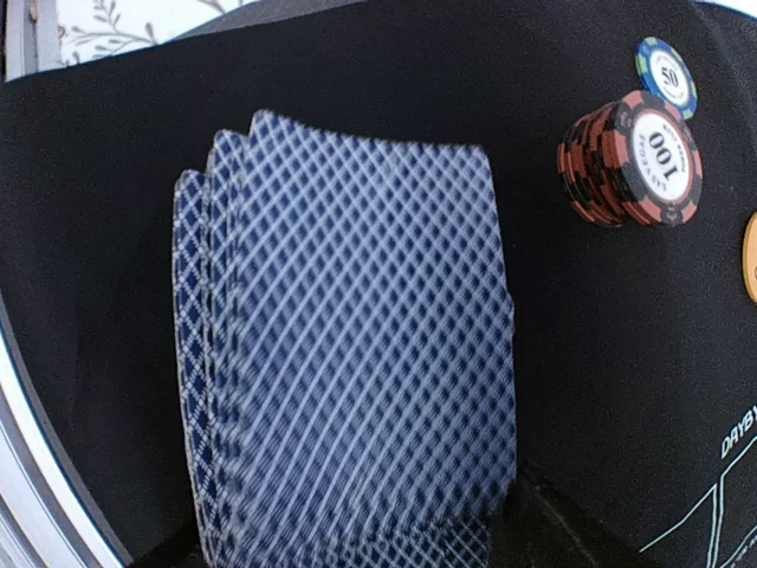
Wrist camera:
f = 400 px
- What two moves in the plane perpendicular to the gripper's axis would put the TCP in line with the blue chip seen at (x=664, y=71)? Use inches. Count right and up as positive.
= (4.8, 4.5)
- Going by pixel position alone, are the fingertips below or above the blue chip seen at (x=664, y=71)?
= below
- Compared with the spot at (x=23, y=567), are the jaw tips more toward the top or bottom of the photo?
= top
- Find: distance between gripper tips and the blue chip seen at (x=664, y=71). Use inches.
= 7.5
